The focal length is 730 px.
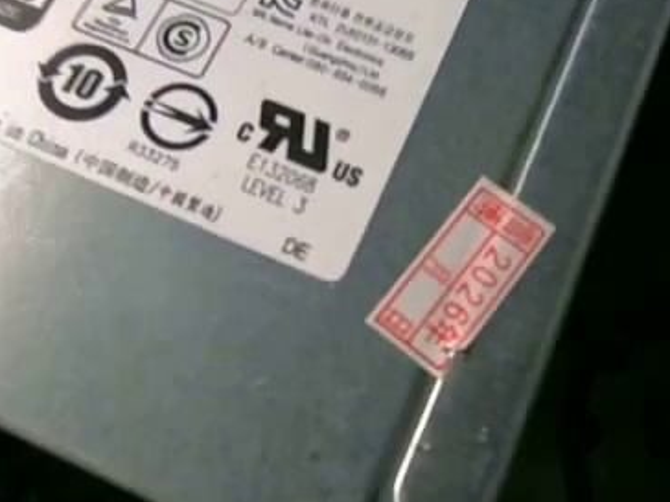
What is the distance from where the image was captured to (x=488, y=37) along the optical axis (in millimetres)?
61

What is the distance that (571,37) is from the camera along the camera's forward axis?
6.2 centimetres

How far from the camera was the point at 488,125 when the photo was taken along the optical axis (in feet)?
0.191

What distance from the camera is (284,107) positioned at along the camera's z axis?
5.8 centimetres

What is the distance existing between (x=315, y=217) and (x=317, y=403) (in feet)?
0.045

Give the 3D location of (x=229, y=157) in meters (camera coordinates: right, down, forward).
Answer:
(-0.008, -0.007, 0.056)

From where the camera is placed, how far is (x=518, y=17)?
6.2 cm

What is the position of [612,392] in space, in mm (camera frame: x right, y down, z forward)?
(78, 40, 205)

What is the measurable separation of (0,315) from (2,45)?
2.2 centimetres

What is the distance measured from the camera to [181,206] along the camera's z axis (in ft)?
0.179

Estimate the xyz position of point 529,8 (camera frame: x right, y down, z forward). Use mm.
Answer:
(16, -20, 62)

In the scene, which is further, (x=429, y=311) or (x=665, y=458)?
(x=665, y=458)

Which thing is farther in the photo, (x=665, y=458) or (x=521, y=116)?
(x=665, y=458)

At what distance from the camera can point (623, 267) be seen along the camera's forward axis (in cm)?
19.8

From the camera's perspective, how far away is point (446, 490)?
1.92 inches

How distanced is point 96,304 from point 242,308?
1.0cm

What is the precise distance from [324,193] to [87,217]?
0.70 inches

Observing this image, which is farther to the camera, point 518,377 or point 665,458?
point 665,458

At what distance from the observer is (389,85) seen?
0.059m

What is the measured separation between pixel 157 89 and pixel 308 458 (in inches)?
1.21

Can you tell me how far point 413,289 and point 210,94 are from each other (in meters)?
0.022
